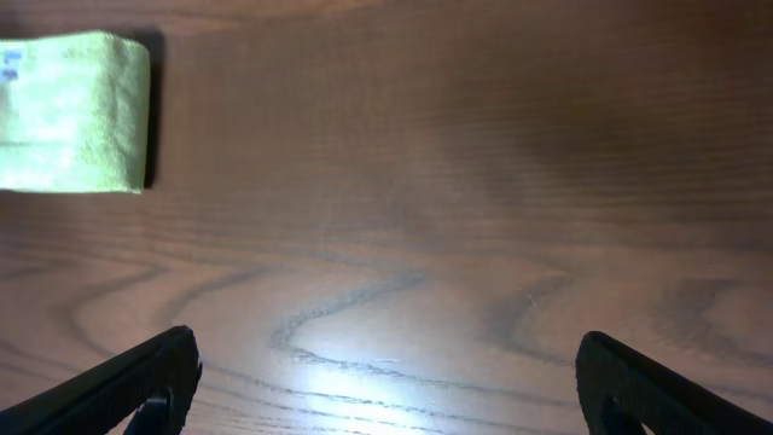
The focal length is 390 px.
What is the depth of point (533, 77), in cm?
23.0
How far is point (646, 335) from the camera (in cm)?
20.5
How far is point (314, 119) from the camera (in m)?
0.264
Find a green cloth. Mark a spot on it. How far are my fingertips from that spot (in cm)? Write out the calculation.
Where the fingertips would meet: at (382, 359), depth ≈ 9.5 cm
Green cloth: at (74, 76), depth ≈ 27.1 cm
Forward = object depth − fingertip depth = 27.1 − 9.5 = 17.6 cm
Right of the fingertips ≈ -21.6 cm
Down from the fingertips ≈ -13.2 cm
Straight-line distance = √(forward² + right² + down²) = √(17.6² + (-21.6)² + (-13.2)²) = 30.8 cm
